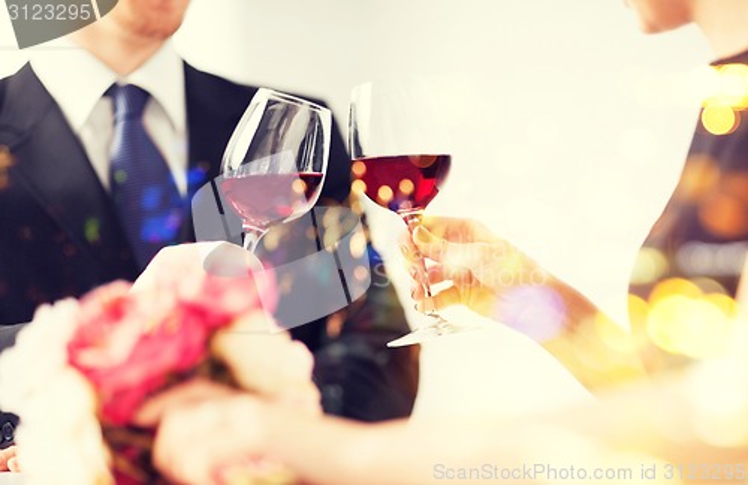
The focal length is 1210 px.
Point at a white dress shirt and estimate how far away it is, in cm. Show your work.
Location: (97, 108)
Edge pixels: (30, 59), (186, 135)
Apparent span = √((186 − 30)² + (135 − 59)²) = 174 px
Actual span ≈ 19.1 cm
Distance from the camera = focal length × actual span ÷ apparent span = 1210 × 19.1 ÷ 174 = 132.8 cm
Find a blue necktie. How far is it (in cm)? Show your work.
Location: (141, 180)
Edge pixels: (123, 86), (156, 252)
Apparent span = √((156 − 123)² + (252 − 86)²) = 169 px
Actual span ≈ 18.4 cm
Distance from the camera = focal length × actual span ÷ apparent span = 1210 × 18.4 ÷ 169 = 131.7 cm
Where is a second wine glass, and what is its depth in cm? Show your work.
Location: (400, 163)
Edge pixels: (388, 83), (430, 337)
Apparent span = √((430 − 388)² + (337 − 83)²) = 257 px
Actual span ≈ 21.5 cm
Distance from the camera = focal length × actual span ÷ apparent span = 1210 × 21.5 ÷ 257 = 101.2 cm
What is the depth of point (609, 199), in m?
1.347
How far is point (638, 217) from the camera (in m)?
1.334
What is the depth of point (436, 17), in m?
1.389
